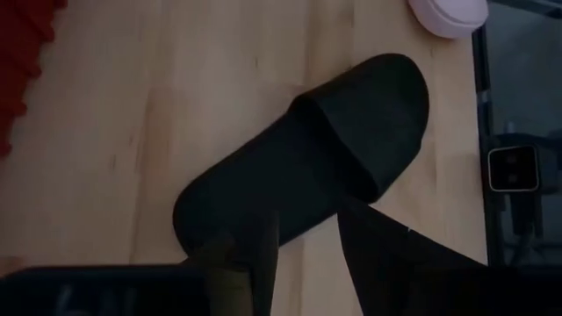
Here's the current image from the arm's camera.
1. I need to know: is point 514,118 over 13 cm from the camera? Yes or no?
yes
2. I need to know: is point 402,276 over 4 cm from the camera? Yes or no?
yes
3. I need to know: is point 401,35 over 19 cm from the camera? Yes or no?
yes
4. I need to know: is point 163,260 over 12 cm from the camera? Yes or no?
yes
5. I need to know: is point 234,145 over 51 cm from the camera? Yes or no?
no
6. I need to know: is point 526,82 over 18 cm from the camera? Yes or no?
yes
